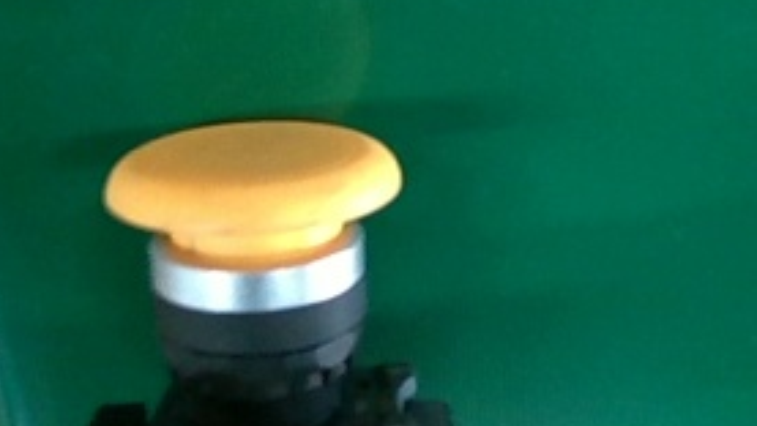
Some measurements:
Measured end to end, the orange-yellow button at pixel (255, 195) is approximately 3.8 cm.
